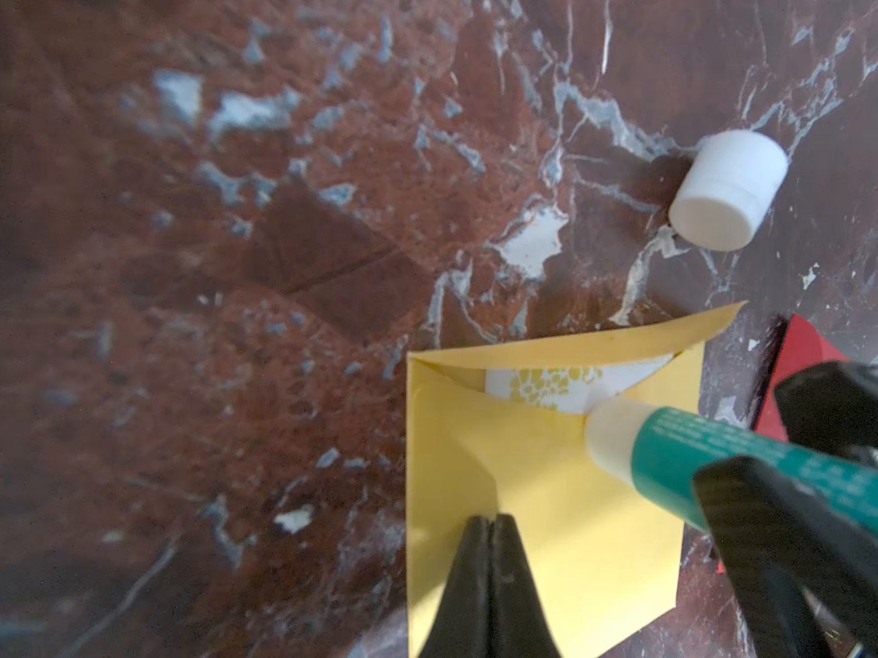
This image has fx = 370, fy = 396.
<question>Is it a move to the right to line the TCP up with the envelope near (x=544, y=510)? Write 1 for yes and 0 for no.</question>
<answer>1</answer>
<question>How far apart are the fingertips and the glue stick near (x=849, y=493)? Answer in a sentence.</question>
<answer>The gap between the jaw tips and the glue stick near (x=849, y=493) is about 2.8 inches.</answer>
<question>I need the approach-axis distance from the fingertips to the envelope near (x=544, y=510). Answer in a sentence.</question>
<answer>For the fingertips to be even with the envelope near (x=544, y=510), the arm must advance 0.4 inches.</answer>
